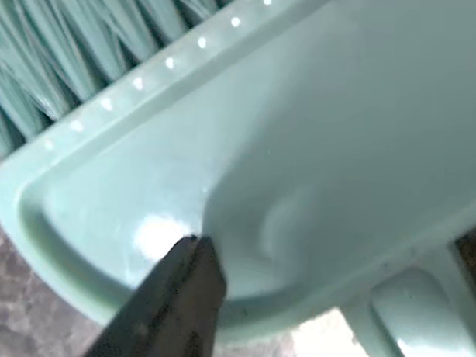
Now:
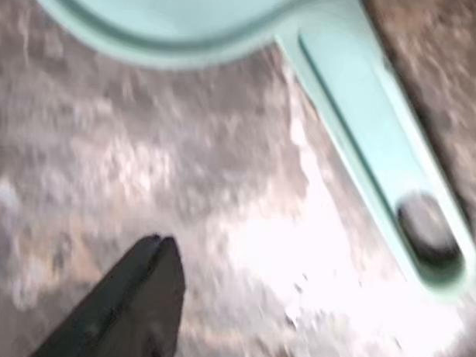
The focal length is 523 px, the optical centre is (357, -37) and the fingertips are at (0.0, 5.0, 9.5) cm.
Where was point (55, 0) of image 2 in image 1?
[43, 258]
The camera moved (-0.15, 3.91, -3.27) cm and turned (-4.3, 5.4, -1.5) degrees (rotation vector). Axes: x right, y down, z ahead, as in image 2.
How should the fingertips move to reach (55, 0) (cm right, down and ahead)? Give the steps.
Same point in image 1: (43, 258)
Lens distortion: small
Corrected for the turn = (43, 258) rotated by (4.3, -5.4, 1.5) degrees = (-22, 216)
Parallax in y = 216 - 0 = 216 px
Pixels from centre = 216 - (-37) = 253 px
Depth = (focal length * move down - pixels from centre * move ahead) / parallax = (523 * 3.91 - 253 * (-3.27)) / 216 = (2044.93 - (-827.31)) / 216 = 2872.24 / 216 = 13.3 cm
Right of the camera = (x - centre x) * depth / focal length = (55 - 357) * 13.3 / 523 = -7.7 cm
Down from the camera = (y - centre y) * depth / focal length = (0 - (-37)) * 13.3 / 523 = 0.9 cm
Offset = (right, down, depth) - fingertips = (-7.7, 0.9, 13.3) - (0.0, 5.0, 9.5) = (-7.7, -4.1, 3.8) cm
If I closed now, would that point be between the fingertips? no
